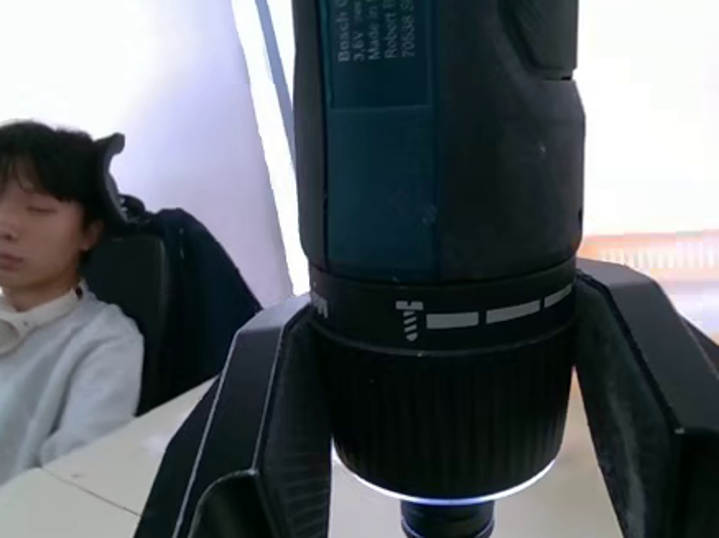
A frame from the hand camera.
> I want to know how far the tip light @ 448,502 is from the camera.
approx. 8.5 cm
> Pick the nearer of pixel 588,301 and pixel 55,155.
pixel 588,301
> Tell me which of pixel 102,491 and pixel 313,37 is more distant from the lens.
pixel 102,491
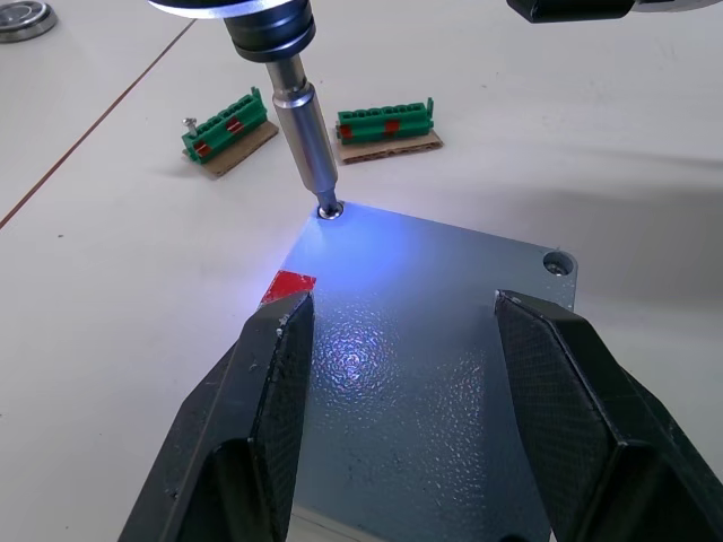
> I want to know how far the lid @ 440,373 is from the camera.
approx. 9.6 cm
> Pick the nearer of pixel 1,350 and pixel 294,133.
pixel 294,133
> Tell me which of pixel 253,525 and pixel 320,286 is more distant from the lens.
pixel 320,286
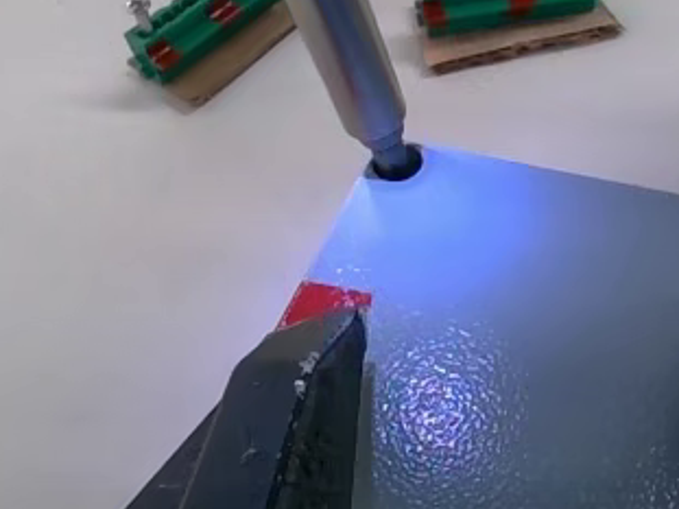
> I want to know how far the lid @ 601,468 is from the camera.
approx. 9.3 cm
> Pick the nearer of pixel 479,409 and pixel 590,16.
pixel 479,409
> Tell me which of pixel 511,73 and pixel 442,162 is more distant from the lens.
pixel 511,73
